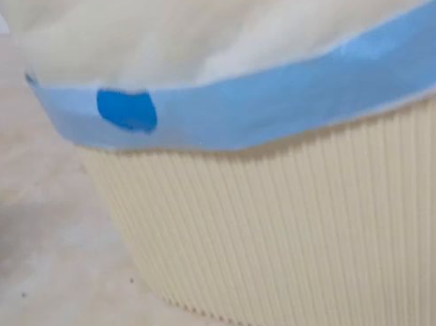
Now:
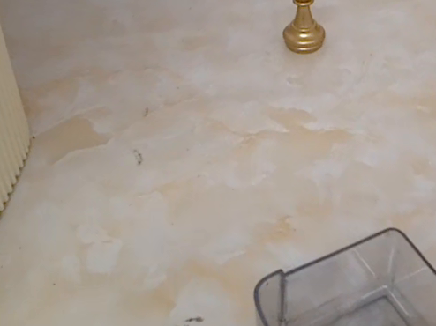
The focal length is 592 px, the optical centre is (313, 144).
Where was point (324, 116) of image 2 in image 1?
out of view
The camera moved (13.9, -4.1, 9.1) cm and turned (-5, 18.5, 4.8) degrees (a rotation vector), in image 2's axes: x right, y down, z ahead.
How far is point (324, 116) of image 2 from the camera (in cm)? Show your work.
Match in image 1: out of view, so can't triangulate
Depth: about 31.3 cm
